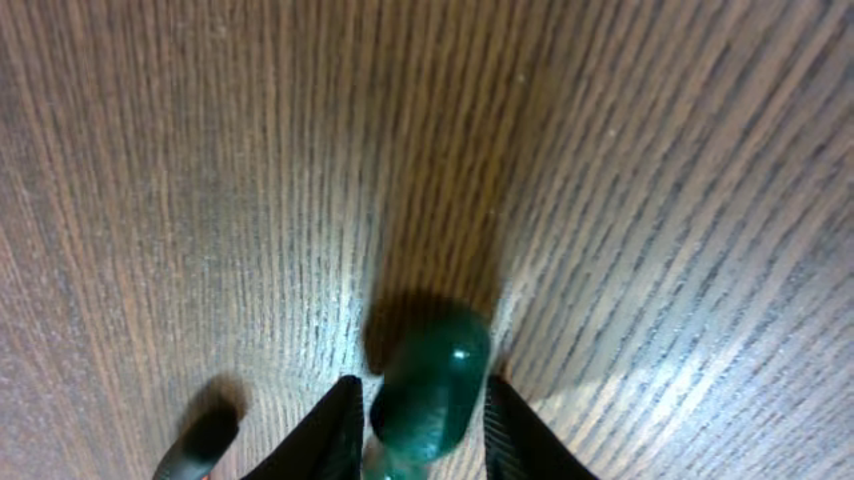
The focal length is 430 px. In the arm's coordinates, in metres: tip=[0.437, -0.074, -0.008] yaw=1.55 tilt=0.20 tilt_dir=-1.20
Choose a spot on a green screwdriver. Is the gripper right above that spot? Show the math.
Green screwdriver: pixel (430, 380)
Where the gripper would land: (422, 397)
Offset right in the picture ≈ 0.003 m
Offset up in the picture ≈ 0.010 m
Picture right, in the arm's axes = (cos(yaw), sin(yaw)) = (cos(1.55), sin(1.55)) = (0.021, 1.000)
Picture up, in the arm's axes = (-sin(yaw), cos(yaw)) = (-1.000, 0.021)
Move = offset right * picture right + offset up * picture up = 0.003 * (0.021, 1.000) + 0.010 * (-1.000, 0.021) = (-0.010, 0.003) m
Target = tip + move = (0.437, -0.074) + (-0.010, 0.003) = (0.427, -0.071) m
Length of the move = sqrt((-0.010)^2 + 0.003^2) = 0.010 m
Lined up (within 0.02 m)? 0.010 < 0.02, so yes
